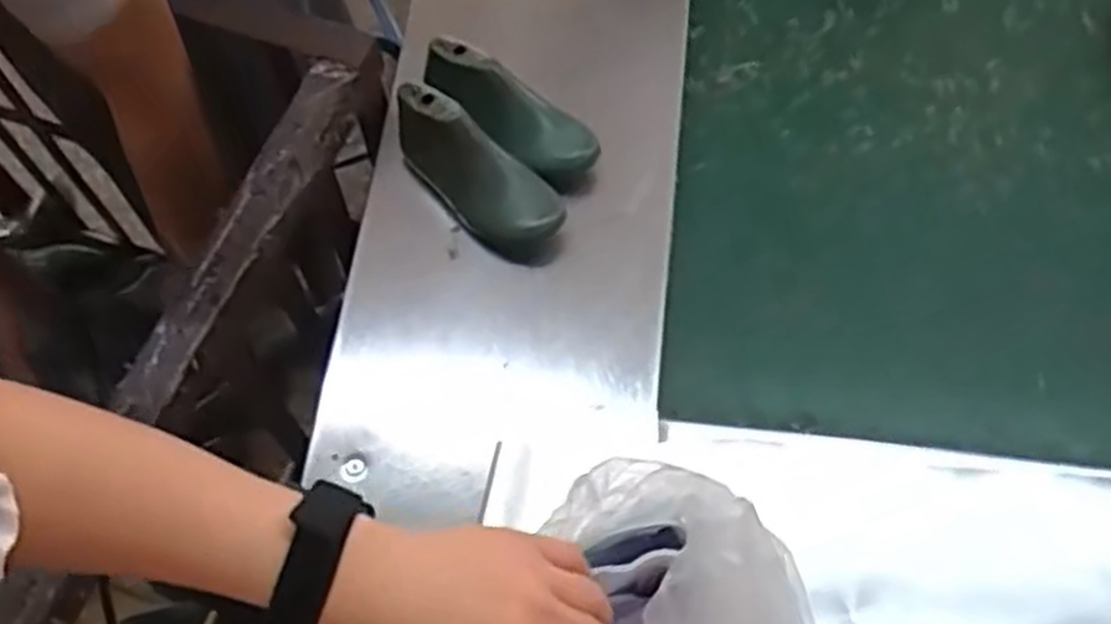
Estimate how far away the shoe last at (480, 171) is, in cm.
67.1
